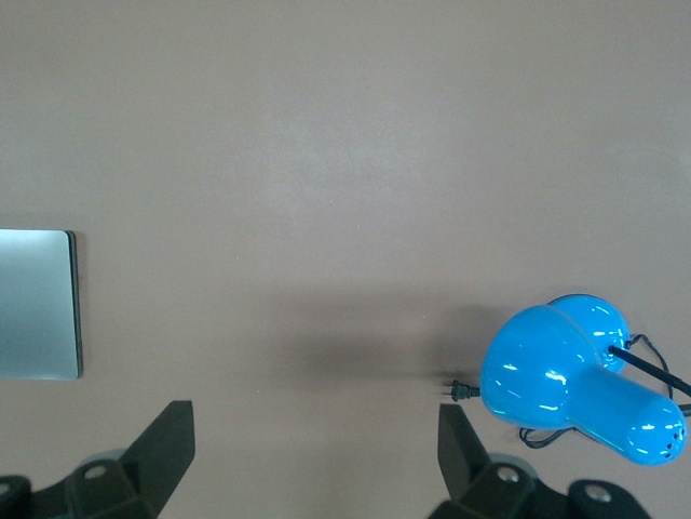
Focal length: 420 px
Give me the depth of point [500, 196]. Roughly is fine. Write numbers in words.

fifty-six centimetres

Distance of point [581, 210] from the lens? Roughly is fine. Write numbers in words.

fifty-six centimetres

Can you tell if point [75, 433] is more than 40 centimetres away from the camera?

yes

